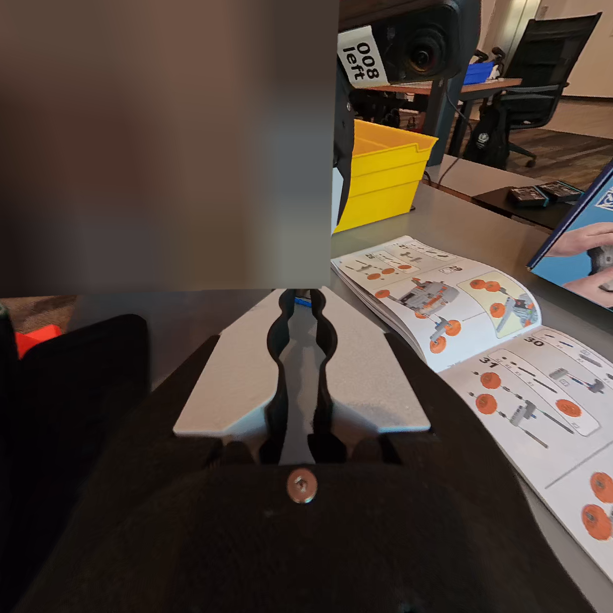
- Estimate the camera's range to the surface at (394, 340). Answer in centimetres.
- Depth: 9.3 centimetres.
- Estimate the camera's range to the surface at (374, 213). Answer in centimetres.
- Depth: 38.4 centimetres.
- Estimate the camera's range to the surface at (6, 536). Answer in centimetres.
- Depth: 13.0 centimetres.
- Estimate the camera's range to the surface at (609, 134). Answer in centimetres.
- Depth: 316.7 centimetres.
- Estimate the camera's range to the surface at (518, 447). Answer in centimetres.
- Depth: 16.1 centimetres.
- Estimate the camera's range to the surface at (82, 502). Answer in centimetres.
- Depth: 5.2 centimetres.
